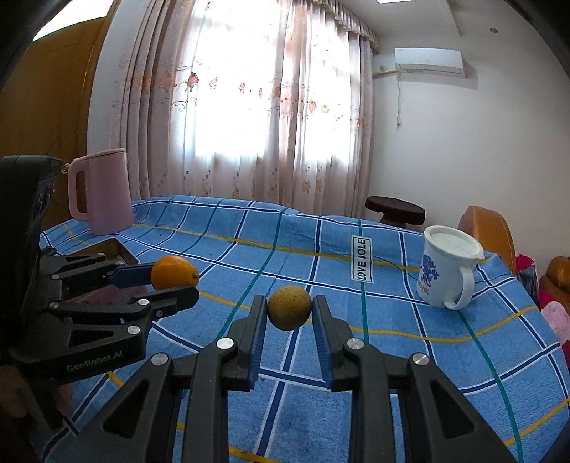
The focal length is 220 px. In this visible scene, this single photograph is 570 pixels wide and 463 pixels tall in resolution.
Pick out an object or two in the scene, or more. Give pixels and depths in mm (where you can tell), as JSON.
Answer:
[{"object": "orange", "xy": [174, 271], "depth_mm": 144}, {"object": "pink jug", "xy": [102, 191]}, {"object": "small yellow-brown round fruit", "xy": [289, 307], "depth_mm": 114}, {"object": "table", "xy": [392, 308], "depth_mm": 256}]

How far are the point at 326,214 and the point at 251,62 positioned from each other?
1.528 m

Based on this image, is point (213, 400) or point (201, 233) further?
point (201, 233)

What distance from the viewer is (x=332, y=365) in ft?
0.228

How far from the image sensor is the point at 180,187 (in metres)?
1.074

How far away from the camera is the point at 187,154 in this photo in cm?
103.2

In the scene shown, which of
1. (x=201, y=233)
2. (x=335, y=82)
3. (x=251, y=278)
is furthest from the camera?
(x=335, y=82)

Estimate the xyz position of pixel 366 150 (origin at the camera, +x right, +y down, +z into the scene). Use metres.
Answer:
(0.847, -1.027, 2.091)

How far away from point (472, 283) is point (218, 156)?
1.352m

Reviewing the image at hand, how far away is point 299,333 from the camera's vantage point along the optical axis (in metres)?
0.214

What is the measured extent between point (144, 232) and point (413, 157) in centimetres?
243.5

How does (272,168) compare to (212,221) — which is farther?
(272,168)

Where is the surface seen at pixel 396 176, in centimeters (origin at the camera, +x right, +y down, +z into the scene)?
(121.4, -76.3, 213.2)

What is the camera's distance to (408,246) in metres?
0.346

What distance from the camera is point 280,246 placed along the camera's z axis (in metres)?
0.391

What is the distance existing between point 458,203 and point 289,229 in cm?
219.9

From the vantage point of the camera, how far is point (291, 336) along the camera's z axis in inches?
8.21

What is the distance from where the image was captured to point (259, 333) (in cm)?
8.9
